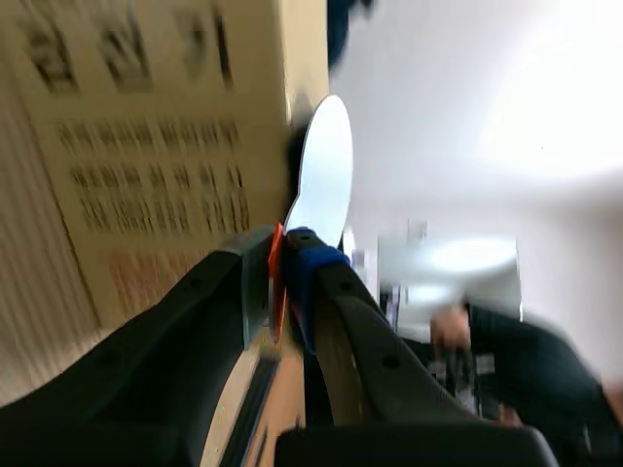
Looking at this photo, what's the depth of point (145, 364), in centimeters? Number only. 6.2
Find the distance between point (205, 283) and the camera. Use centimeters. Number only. 8.3
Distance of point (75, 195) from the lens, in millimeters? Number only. 155
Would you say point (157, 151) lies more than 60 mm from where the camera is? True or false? True
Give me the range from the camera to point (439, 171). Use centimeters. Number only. 216.1
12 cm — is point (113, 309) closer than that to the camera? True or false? False
